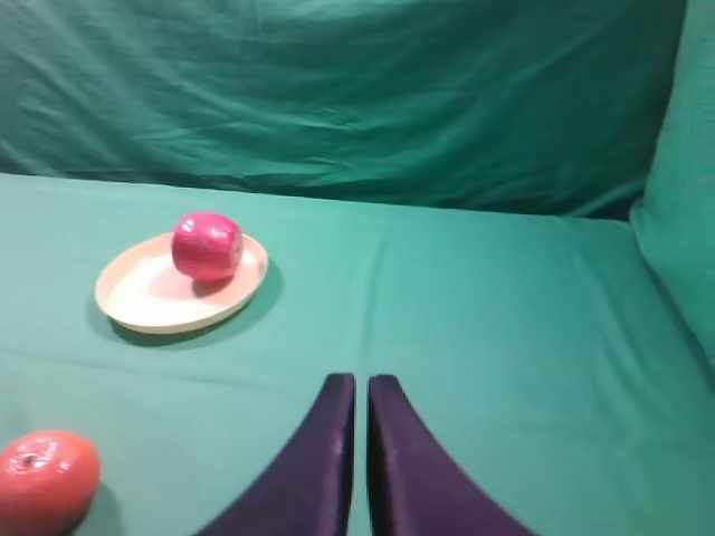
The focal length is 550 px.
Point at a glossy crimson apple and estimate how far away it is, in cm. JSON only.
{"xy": [207, 246], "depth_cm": 57.5}
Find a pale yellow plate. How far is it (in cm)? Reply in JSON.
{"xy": [141, 297], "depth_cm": 61.3}
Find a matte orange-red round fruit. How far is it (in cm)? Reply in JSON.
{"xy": [45, 475], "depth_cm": 37.8}
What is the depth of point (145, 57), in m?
0.775
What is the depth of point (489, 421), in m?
0.462
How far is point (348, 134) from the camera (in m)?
0.765
